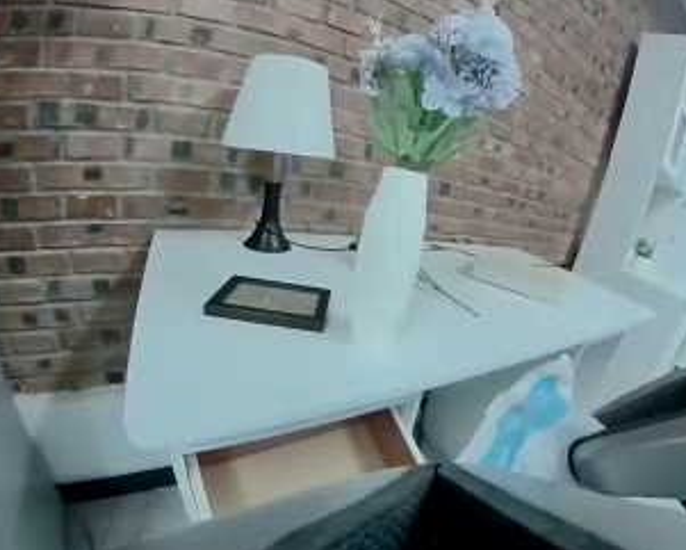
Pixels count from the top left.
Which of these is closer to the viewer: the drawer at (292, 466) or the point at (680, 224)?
The drawer at (292, 466).
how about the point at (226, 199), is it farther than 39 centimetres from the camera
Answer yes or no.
Yes.
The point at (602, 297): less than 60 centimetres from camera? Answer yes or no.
No.
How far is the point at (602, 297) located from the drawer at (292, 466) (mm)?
Approx. 947 millimetres.
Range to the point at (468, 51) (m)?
Approx. 0.259 metres.
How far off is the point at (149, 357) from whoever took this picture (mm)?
Approx. 344 millimetres.
